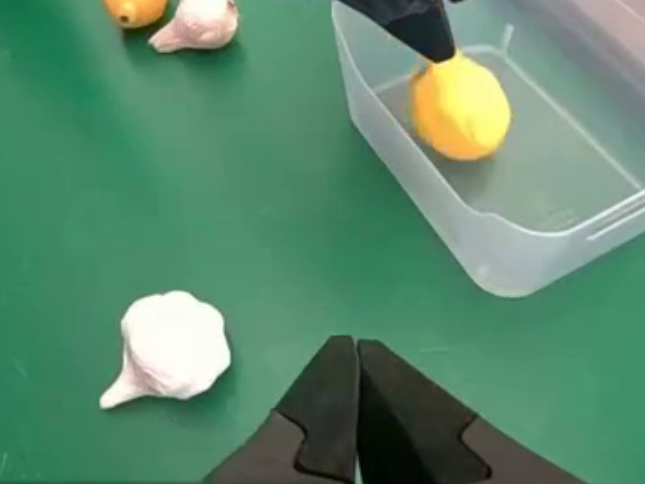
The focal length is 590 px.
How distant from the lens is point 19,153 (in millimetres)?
405

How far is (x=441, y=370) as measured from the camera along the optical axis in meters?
0.31

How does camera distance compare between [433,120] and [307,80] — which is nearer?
[433,120]

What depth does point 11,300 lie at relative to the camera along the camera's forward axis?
34.4cm

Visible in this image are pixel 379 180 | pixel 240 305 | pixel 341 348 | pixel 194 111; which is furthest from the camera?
pixel 194 111

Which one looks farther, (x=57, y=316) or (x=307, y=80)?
(x=307, y=80)

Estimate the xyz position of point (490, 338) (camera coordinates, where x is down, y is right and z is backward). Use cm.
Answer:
(5.1, 8.9, -31.4)

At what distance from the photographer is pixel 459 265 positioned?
0.34 m

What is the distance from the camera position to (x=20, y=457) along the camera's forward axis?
11.59 inches

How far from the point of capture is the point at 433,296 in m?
0.33

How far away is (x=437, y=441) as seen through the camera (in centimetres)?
6.7

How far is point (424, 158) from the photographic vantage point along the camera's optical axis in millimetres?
309

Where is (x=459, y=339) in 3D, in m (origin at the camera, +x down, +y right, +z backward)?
(0.052, 0.073, -0.315)

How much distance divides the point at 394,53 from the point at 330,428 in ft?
1.19

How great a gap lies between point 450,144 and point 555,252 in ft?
0.33

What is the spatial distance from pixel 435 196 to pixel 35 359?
9.43 inches

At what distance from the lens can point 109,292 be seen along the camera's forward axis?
34.2cm

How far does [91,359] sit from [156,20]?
11.15 inches

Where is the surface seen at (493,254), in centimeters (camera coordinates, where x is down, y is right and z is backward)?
(0.7, 8.4, -29.3)

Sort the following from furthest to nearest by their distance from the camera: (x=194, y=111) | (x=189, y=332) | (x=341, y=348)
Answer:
1. (x=194, y=111)
2. (x=189, y=332)
3. (x=341, y=348)

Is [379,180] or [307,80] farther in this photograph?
[307,80]

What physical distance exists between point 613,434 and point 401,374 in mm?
246

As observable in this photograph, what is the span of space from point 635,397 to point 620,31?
7.73 inches
